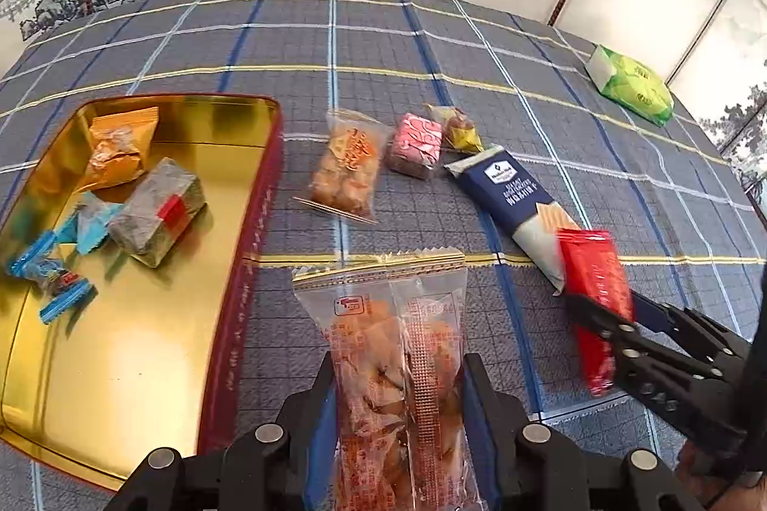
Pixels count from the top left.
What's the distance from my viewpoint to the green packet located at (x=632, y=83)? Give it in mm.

413

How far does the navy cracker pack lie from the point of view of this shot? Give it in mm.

258

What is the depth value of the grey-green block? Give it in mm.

180

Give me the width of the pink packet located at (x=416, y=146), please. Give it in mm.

37

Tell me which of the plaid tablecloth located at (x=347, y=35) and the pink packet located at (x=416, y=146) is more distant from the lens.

plaid tablecloth

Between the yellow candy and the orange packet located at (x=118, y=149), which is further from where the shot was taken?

yellow candy

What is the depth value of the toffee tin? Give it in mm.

164

